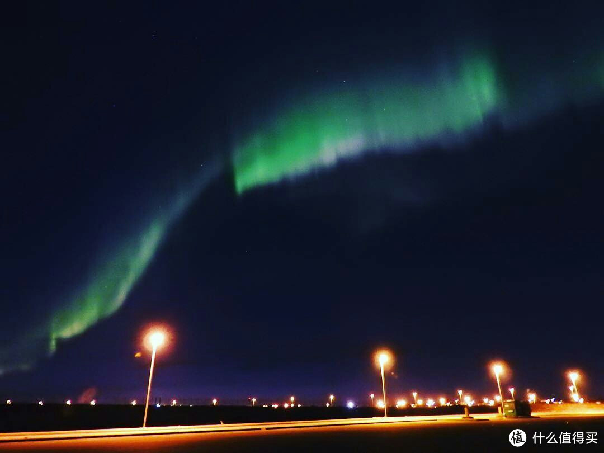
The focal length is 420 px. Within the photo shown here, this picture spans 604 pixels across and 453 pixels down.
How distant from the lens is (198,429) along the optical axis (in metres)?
26.5

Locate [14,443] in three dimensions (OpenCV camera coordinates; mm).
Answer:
(-13109, 9873, 19266)

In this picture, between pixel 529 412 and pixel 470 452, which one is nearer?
pixel 470 452

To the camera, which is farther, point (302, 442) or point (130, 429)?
point (130, 429)

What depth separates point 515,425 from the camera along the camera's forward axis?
27625 mm

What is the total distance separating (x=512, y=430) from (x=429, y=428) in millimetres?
6172

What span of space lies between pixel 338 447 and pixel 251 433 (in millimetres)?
10272

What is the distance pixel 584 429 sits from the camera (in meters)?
22.8

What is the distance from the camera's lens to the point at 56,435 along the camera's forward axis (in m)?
21.8

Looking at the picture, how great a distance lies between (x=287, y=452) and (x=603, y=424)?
2442 cm

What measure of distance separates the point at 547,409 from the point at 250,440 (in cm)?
4862

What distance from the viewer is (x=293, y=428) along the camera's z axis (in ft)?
94.3

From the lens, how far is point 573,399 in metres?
71.6

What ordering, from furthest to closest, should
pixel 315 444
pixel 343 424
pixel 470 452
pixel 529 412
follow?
pixel 529 412 → pixel 343 424 → pixel 315 444 → pixel 470 452

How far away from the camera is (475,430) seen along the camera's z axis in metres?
23.7

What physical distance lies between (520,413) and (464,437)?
2414 cm

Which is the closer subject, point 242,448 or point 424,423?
point 242,448

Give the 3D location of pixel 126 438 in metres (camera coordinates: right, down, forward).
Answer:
(-9.12, 10.98, 21.94)

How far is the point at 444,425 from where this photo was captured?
95.1 feet

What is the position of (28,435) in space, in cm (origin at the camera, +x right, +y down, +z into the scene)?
(-1376, 1052, 2125)

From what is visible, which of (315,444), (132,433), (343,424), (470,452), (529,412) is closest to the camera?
(470,452)

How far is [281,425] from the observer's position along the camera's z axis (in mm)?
30766

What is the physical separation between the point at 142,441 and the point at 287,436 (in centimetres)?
695
